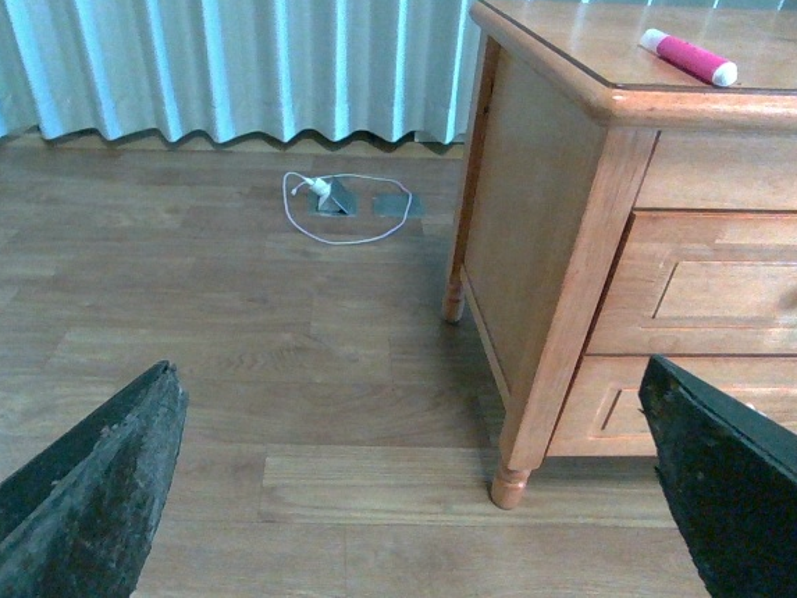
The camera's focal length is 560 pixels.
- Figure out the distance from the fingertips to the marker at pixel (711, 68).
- 39.1 centimetres.
